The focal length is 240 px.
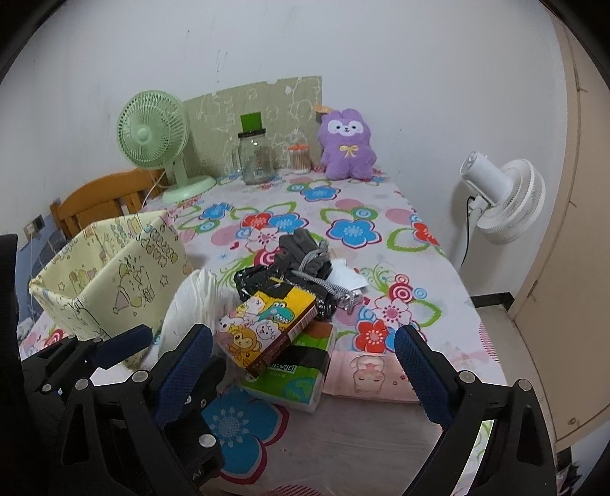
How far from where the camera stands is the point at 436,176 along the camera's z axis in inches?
25.15

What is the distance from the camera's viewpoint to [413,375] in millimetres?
86

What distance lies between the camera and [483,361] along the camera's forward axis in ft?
0.49

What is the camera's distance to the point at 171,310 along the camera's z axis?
0.18 m

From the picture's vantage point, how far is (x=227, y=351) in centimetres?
14.5

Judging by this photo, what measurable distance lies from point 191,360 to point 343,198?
414 mm

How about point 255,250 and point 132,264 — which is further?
point 255,250

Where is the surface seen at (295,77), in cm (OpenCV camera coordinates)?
(-2.0, -51.2, 50.8)

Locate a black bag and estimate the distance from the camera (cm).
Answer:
(252, 282), 22.7 cm

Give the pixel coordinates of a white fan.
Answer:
(503, 202)

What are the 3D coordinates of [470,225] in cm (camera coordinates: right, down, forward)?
(50.1, -10.7, 56.5)

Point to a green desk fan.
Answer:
(156, 141)

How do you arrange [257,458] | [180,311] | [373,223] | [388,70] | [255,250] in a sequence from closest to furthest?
[257,458]
[180,311]
[255,250]
[373,223]
[388,70]

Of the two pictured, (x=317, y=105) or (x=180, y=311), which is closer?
(x=180, y=311)

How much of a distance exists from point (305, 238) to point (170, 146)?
0.45 m

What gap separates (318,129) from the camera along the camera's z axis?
599 millimetres

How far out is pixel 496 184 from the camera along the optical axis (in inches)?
17.67

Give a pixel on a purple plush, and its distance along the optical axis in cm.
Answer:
(347,145), 50.6 cm

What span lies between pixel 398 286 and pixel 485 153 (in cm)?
72.4

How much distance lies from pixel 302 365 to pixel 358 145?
0.52m

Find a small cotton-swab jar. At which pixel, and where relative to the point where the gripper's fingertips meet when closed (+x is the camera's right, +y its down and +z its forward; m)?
(299, 157), offset (-0.009, -0.310, 0.444)

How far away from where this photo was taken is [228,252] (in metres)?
0.33

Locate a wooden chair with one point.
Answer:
[99,198]
